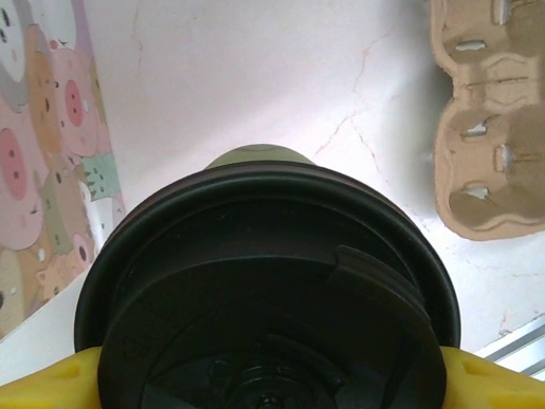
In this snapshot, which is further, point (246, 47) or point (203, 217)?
point (246, 47)

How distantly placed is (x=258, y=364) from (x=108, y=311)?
37 mm

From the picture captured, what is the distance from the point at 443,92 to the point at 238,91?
0.155 meters

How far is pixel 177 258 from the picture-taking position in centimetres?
7.4

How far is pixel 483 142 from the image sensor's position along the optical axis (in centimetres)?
32.4

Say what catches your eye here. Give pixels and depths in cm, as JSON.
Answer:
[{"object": "black lid", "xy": [266, 338], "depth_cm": 7.5}]

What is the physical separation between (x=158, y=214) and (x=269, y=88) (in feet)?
0.806

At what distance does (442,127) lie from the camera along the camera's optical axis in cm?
27.8

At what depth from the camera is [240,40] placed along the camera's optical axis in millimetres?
305

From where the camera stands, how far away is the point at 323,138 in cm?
31.9

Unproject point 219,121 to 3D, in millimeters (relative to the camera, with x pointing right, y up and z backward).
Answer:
(-40, 62, -312)

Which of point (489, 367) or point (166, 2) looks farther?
point (166, 2)

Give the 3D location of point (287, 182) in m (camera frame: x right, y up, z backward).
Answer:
(0.003, 0.004, -0.082)

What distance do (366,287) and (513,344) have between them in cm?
35.6

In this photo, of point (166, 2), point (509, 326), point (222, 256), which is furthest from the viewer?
point (509, 326)

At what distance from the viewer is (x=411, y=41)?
1.026ft

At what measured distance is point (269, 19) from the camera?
304 millimetres

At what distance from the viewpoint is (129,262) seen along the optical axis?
8.6cm
